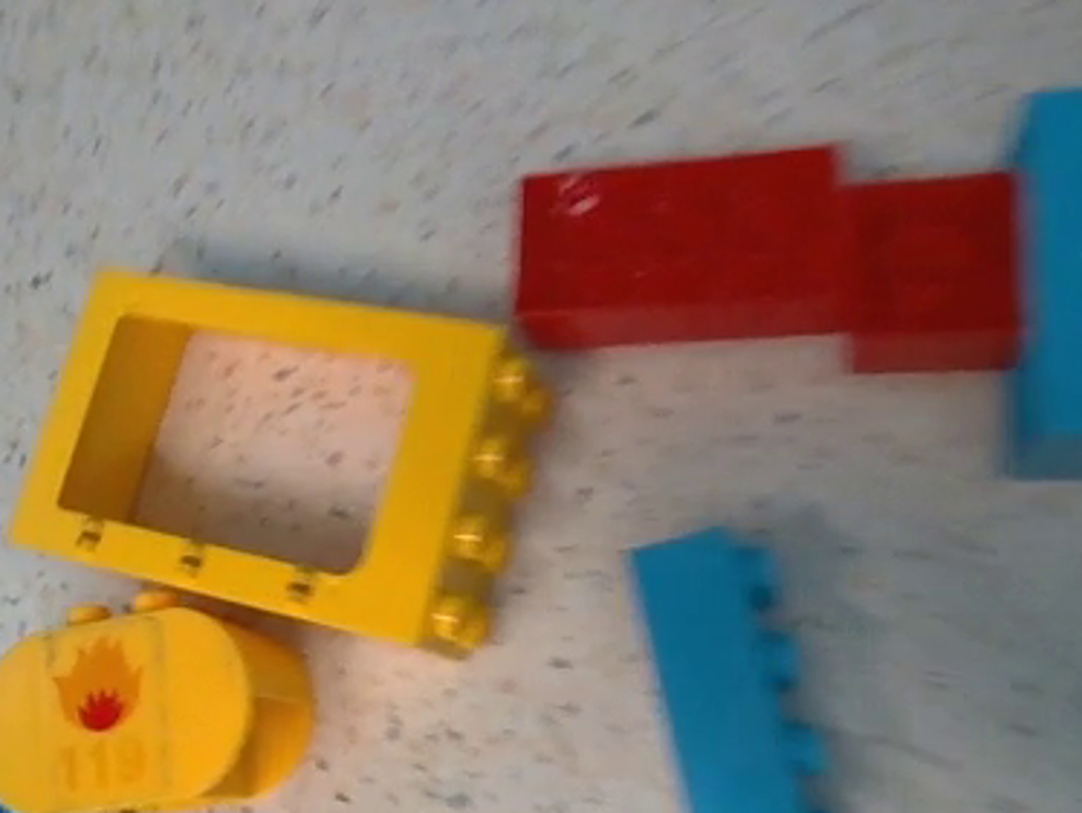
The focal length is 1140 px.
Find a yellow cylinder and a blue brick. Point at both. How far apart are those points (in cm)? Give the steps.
Yellow cylinder: at (137, 710), depth ≈ 22.2 cm
Blue brick: at (744, 710), depth ≈ 19.1 cm
Offset across the image ≈ 11.1 cm
Depth offset = 22.2 − 19.1 = 3.1 cm
Distance = √(offset across the image² + depth offset²) = √(11.1² + 3.1²) = 11.5 cm
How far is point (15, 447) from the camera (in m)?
0.284
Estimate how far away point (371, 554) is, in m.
0.215
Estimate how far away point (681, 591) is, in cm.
19.8
